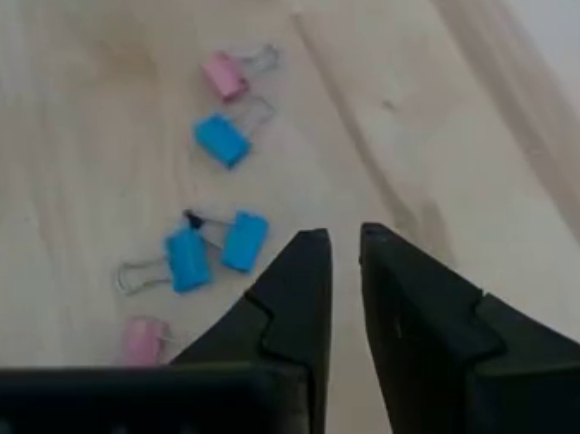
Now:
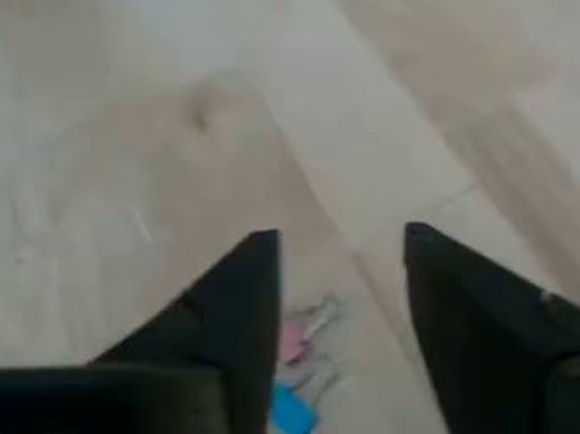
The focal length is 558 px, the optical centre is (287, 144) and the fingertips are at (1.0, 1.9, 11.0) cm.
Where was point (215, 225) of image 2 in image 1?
out of view
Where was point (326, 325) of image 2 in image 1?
[264, 71]
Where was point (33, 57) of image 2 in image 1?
out of view
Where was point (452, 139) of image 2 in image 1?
out of view
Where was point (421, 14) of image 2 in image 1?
out of view
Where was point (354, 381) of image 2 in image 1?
[288, 125]
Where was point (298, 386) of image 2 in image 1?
[235, 118]
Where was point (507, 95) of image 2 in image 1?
out of view
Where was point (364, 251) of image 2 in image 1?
[303, 14]
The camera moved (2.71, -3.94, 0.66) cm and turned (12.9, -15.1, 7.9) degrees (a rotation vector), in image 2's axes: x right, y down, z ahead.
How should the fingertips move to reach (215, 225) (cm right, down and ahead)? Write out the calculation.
Match in image 1: out of view, so can't triangulate
Estimated depth ≈ 19.5 cm
Right of the camera = (x − centre x) × depth / focal length = (215 − 287) × 19.5 / 558 = -2.5 cm
Down from the camera = (y − centre y) × depth / focal length = (225 − 144) × 19.5 / 558 = 2.8 cm
From the fingertips = (right, down, depth) − fingertips = (-2.5, 2.8, 19.5) − (1.0, 1.9, 11.0) = (-3.5, 0.9, 8.5) cm
Between the fingers? no
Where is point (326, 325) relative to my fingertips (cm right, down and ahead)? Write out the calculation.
Match in image 1: (264, 71)
Lens distortion: small
With the camera's turn undone = (264, 71) rotated by (-12.9, 15.1, -7.9) degrees = (412, 191)
Parallax in y = 191 − 325 = -134 px
Pixels from centre = 191 − 144 = 47 px
Depth = (focal length × move down − pixels from centre × move ahead) / parallax = (558 × (-3.94) − 47 × 0.66) / (-134) = (-2198.52 − 31.02) / (-134) = -2229.54 / (-134) = 16.6 cm
Right of the camera = (x − centre x) × depth / focal length = (326 − 287) × 16.6 / 558 = 1.2 cm
Down from the camera = (y − centre y) × depth / focal length = (325 − 144) × 16.6 / 558 = 5.4 cm
From the fingertips = (right, down, depth) − fingertips = (1.2, 5.4, 16.6) − (1.0, 1.9, 11.0) = (0.2, 3.5, 5.6) cm
Between the fingers? no
